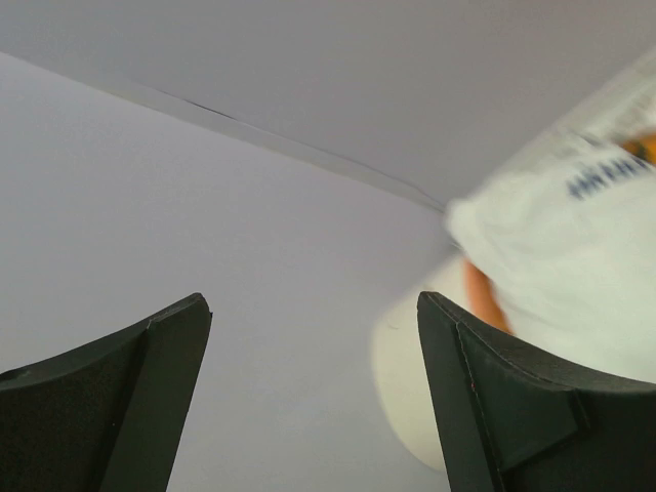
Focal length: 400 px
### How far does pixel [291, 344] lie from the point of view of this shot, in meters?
0.405 meters.

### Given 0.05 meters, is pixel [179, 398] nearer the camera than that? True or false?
False.

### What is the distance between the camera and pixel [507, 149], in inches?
24.6 inches.

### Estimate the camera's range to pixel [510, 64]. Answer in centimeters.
50.0 centimeters.

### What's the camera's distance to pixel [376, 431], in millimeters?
410 millimeters.

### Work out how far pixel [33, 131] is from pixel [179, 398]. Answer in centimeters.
37.5 centimeters.

